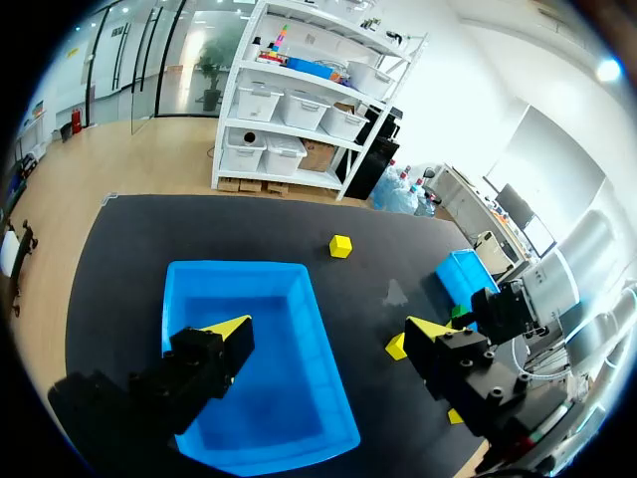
[request] what is distance between the surface at (x=463, y=267) and the surface at (x=269, y=193)
In mm, please. Reply in plain English.
[reply] The segment joining the surface at (x=463, y=267) and the surface at (x=269, y=193) has a length of 1444 mm.
[request] How far away does the surface at (x=463, y=267) sit from the point where this was shot, in mm? Reply in plain English.
[reply] The distance from the camera to the surface at (x=463, y=267) is 559 mm.
[request] In this picture, how far from the camera is the surface at (x=380, y=359), in mm? Reply in plain English.
[reply] The surface at (x=380, y=359) is at a depth of 283 mm.
[request] Relative to the camera, is the surface at (x=269, y=193) farther off than the surface at (x=418, y=152)? (yes/no)
[reply] No.
[request] How far back from the lens is the surface at (x=240, y=214), in mm? Reply in plain English.
[reply] From where the picture was taken, the surface at (x=240, y=214) is about 367 mm away.
[request] If I drew a straight line from the surface at (x=493, y=180) to the surface at (x=380, y=359), how long would it be, in mm? Reply in plain English.
[reply] The segment joining the surface at (x=493, y=180) and the surface at (x=380, y=359) has a length of 3963 mm.
[request] The surface at (x=367, y=232) — depth, in mm? Reply in plain English.
[reply] The camera depth at the surface at (x=367, y=232) is 491 mm.
[request] At what distance from the camera does the surface at (x=493, y=180) appear, in mm? Reply in plain English.
[reply] The camera depth at the surface at (x=493, y=180) is 2734 mm.
